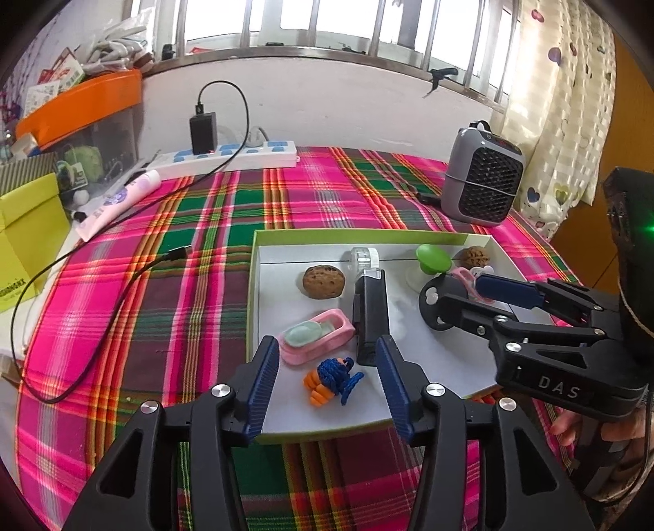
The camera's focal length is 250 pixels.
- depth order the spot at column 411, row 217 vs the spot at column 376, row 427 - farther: spot at column 411, row 217
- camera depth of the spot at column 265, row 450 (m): 0.112
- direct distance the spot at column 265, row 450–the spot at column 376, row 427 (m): 0.063
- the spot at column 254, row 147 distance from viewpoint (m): 0.361
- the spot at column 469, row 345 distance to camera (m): 0.173
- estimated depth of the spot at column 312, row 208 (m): 0.282
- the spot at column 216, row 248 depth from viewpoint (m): 0.219
